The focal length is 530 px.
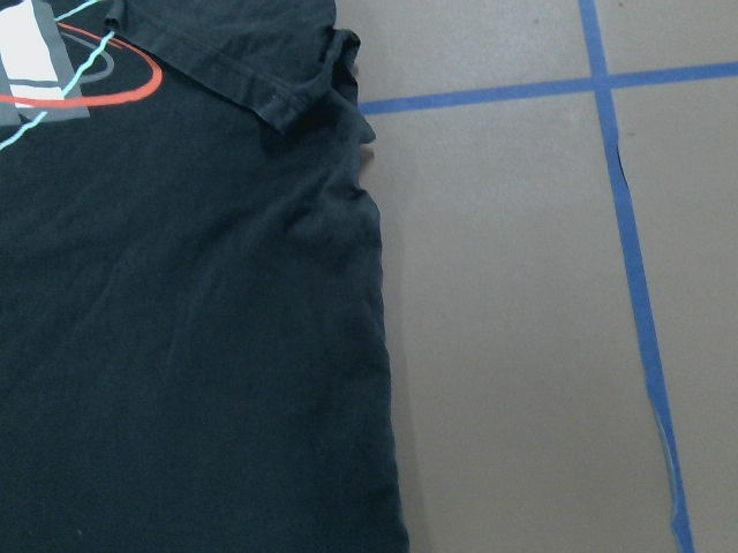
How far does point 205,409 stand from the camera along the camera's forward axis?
0.996 ft

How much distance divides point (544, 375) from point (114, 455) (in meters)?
0.245

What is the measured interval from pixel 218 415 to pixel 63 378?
10.0cm

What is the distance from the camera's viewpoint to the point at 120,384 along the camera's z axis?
12.36 inches

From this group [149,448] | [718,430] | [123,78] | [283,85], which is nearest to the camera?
[718,430]

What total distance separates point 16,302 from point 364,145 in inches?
9.50

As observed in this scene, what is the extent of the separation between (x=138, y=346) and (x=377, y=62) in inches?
9.38

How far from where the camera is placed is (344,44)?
34.7cm

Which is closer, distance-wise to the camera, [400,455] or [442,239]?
[400,455]

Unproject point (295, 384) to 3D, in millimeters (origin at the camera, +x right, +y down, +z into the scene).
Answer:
(-42, 62, 303)

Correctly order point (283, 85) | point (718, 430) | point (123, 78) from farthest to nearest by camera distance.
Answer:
point (123, 78)
point (283, 85)
point (718, 430)

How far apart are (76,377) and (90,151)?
152mm

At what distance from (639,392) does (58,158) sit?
0.390 m

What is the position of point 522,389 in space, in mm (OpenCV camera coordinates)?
(83, 63, 289)

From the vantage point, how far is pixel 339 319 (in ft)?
1.013

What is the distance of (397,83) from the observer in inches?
13.88

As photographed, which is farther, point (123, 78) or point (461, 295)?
point (123, 78)

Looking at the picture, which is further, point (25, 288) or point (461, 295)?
point (25, 288)

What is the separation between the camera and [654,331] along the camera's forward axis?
0.290 meters

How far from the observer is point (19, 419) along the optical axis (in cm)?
31.4

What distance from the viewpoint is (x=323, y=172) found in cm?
33.5

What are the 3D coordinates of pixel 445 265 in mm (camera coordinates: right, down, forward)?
(44, -5, 314)

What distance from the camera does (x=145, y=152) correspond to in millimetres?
355
